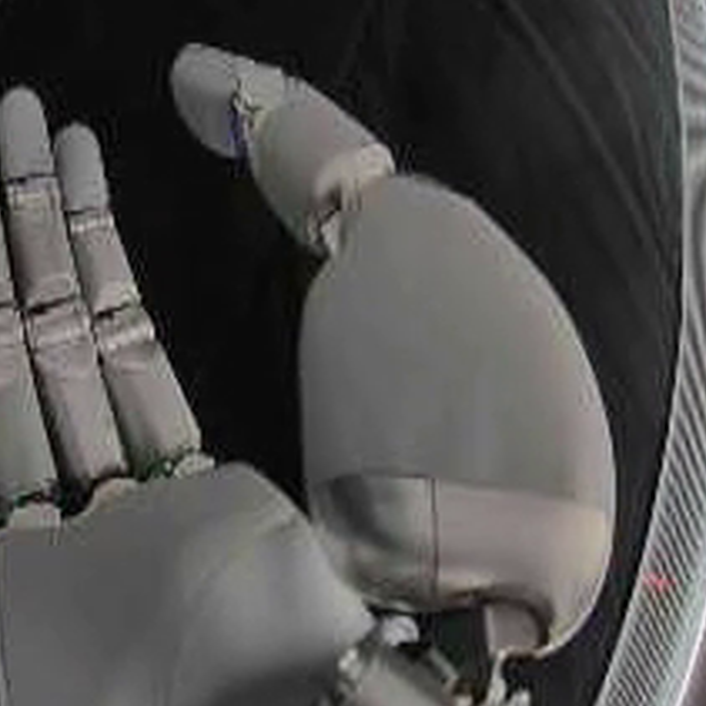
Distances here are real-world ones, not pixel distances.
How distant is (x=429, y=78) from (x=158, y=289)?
0.517 metres

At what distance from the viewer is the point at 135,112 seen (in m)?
0.418

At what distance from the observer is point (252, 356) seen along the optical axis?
0.529 m

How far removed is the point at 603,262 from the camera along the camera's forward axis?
95.9 cm

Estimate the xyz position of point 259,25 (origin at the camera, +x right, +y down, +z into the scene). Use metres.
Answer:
(-0.112, -0.352, 0.525)

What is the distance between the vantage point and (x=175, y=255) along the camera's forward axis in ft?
1.514

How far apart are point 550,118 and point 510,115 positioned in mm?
142

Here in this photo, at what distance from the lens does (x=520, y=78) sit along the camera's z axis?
0.823 metres

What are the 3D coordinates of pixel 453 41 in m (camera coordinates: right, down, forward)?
(0.203, -0.425, 0.726)

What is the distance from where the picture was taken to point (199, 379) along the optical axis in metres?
0.493

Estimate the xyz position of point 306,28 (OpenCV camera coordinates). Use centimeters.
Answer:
(-5.1, -36.5, 56.5)

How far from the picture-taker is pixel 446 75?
0.713 metres

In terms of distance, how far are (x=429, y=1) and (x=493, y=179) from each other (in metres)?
0.274

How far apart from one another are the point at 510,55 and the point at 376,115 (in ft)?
1.273

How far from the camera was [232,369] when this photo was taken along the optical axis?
515 millimetres

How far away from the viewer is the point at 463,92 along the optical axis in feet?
2.400
